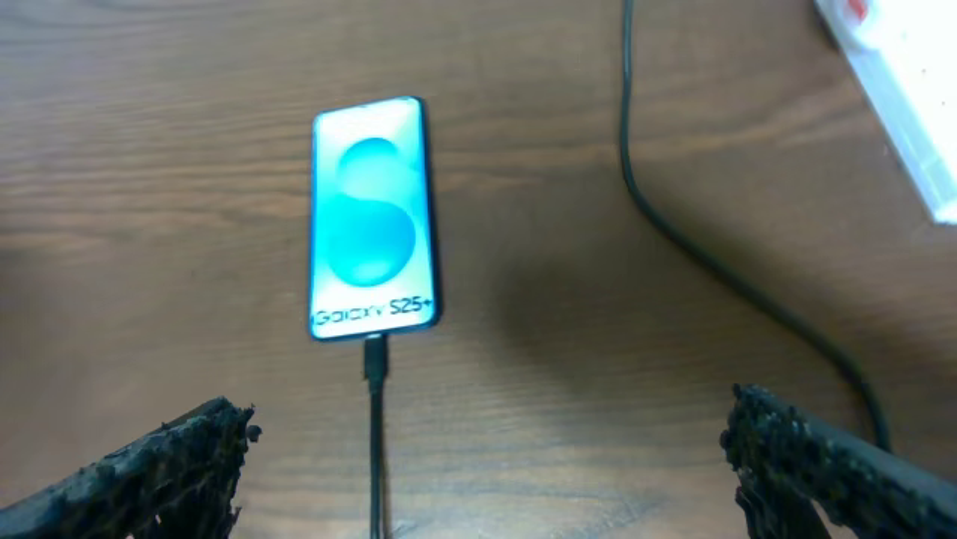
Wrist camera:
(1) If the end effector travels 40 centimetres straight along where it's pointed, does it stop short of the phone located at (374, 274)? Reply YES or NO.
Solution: NO
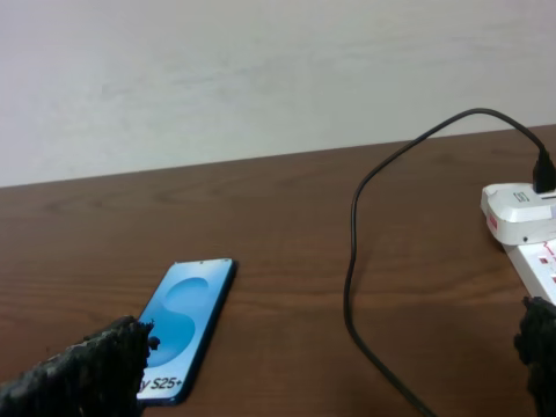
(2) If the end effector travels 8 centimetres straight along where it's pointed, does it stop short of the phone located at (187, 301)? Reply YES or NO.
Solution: YES
